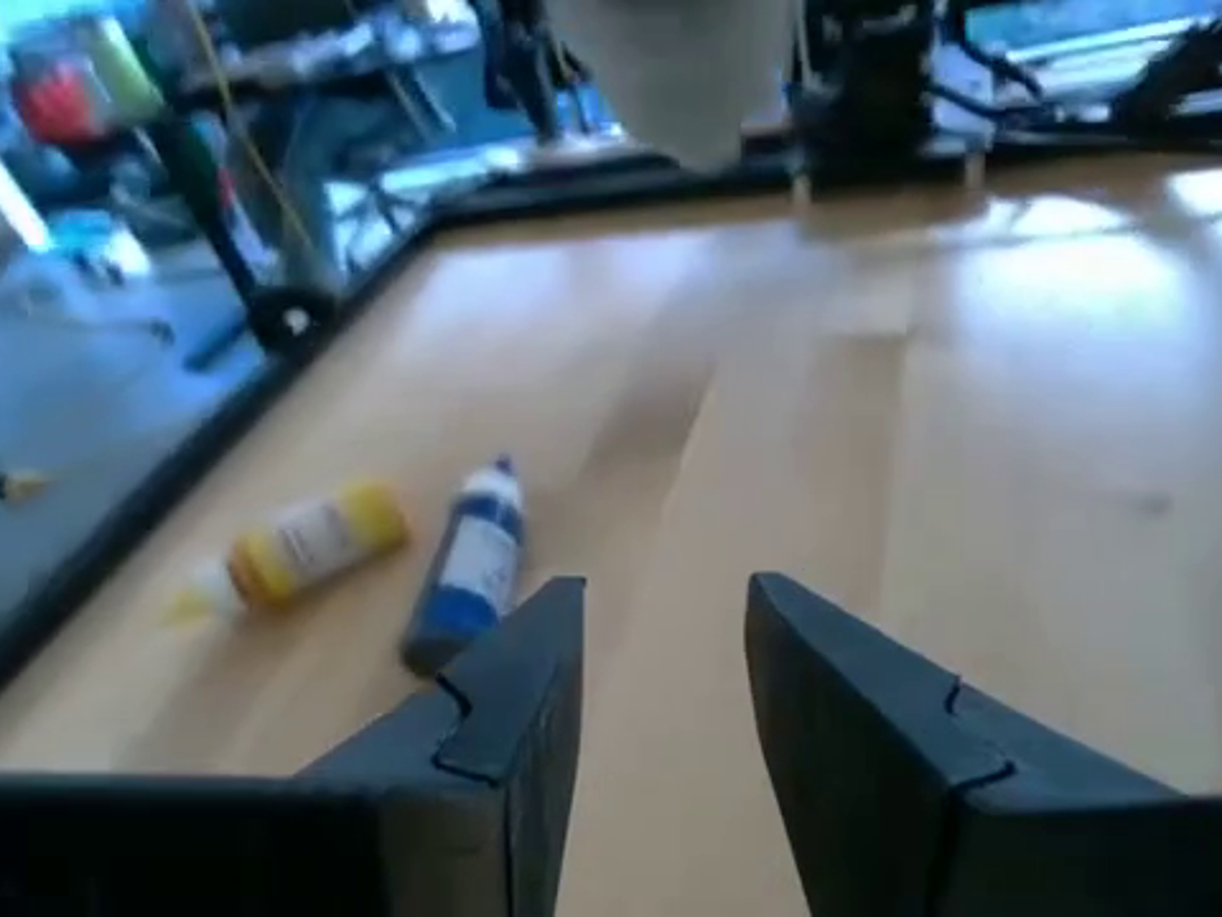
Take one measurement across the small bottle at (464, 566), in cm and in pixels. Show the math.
True size ≈ 3.3 cm
Edge pixels: (437, 556), (513, 585)
Apparent size = √((513 - 437)² + (585 - 556)²) = 81 px
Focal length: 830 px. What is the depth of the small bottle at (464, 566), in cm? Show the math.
Distance from the camera = focal length · true size / apparent size = 830 · 3.3 / 81 = 33.8 cm
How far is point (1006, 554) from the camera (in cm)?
29.8
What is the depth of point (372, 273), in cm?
64.9
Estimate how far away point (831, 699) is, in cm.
7.6
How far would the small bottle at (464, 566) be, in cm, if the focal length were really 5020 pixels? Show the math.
Distance from the camera = focal length · true size / apparent size = 5020 · 3.3 / 81 = 204.5 cm
